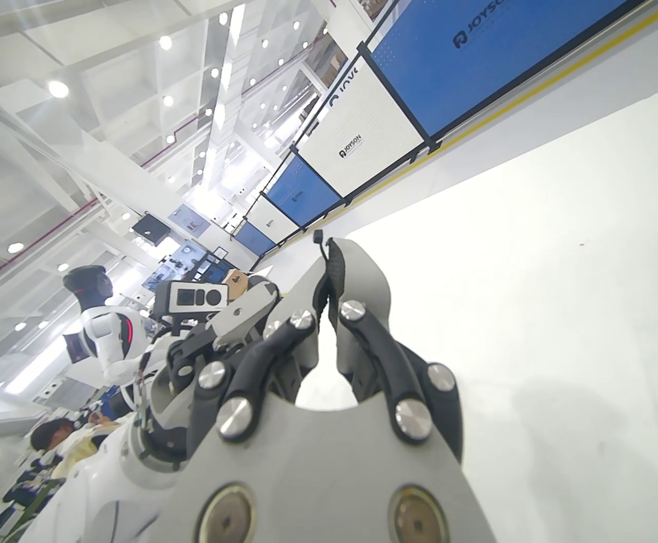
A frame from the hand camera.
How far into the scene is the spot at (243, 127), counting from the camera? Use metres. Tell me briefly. 5.70 m, roughly.
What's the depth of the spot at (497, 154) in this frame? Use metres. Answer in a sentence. I'd say 1.52 m.
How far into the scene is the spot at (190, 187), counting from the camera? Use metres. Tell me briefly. 5.94 m or so.
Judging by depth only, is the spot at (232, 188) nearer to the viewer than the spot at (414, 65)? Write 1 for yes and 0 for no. 0
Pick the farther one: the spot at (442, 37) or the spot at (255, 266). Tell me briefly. the spot at (255, 266)
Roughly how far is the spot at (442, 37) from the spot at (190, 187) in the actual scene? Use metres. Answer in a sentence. I get 6.20 m.
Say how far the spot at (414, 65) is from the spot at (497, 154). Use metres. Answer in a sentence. They're about 1.04 m apart.
